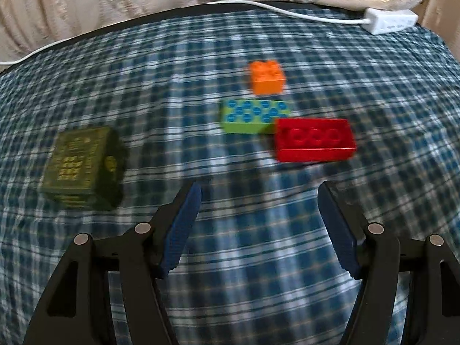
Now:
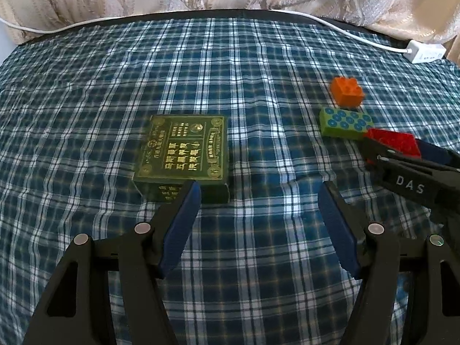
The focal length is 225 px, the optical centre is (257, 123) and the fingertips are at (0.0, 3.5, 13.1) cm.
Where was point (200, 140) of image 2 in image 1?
[85, 152]
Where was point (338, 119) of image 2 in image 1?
[240, 112]
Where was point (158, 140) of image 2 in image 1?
[59, 154]
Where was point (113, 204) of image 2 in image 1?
[42, 212]
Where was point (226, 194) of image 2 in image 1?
[103, 202]
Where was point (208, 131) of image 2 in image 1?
[93, 143]
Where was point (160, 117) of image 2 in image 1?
[65, 133]
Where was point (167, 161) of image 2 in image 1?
[60, 173]
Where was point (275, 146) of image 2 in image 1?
[166, 151]
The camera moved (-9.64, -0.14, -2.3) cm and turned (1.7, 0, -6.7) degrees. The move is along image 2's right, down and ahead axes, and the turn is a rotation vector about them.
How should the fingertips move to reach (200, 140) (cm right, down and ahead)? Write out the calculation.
Same point in image 1: (85, 152)
Lens distortion: too large to triangulate
Depth by eye ≈ 16.1 cm
Right of the camera = (x − centre x) × depth / focal length = (200 − 257) × 16.1 / 225 = -4.1 cm
Down from the camera = (y − centre y) × depth / focal length = (140 − 123) × 16.1 / 225 = 1.2 cm
From the fingertips = (right, down, depth) − fingertips = (-4.1, 1.2, 16.1) − (0.0, 3.5, 13.1) = (-4.1, -2.3, 3.0) cm
Is that point where the fingertips would close? no
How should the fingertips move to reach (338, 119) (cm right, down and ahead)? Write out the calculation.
Same point in image 1: (240, 112)
Lens distortion: small
Corrected for the turn = (240, 112) rotated by (-1.7, 0, 6.7) degrees = (241, 117)
Parallax in x = 241 − 338 = -97 px
Pixels from centre = 241 − 257 = -16 px
Depth = (focal length × move right − pixels from centre × move ahead) / parallax = (225 × (-9.64) − (-16) × (-2.3)) / (-97) = (-2169 − 36.8) / (-97) = -2205.8 / (-97) = 22.7 cm
Right of the camera ≈ 8.5 cm
Down from the camera ≈ -0.4 cm
From the fingertips = (right, down, depth) − fingertips = (8.5, -0.4, 22.7) − (0.0, 3.5, 13.1) = (8.5, -3.9, 9.6) cm
Is that point where the fingertips would close? no
